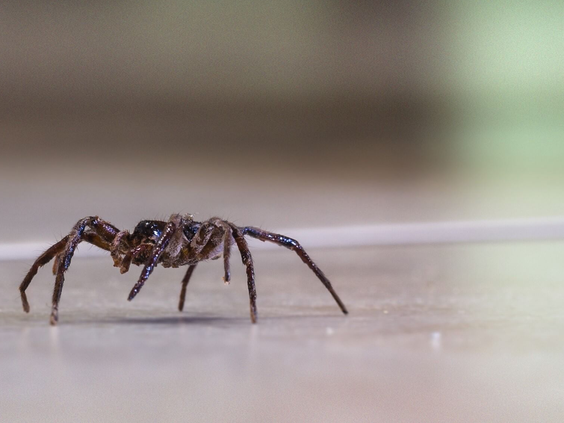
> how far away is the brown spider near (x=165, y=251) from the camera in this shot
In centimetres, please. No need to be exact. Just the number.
28
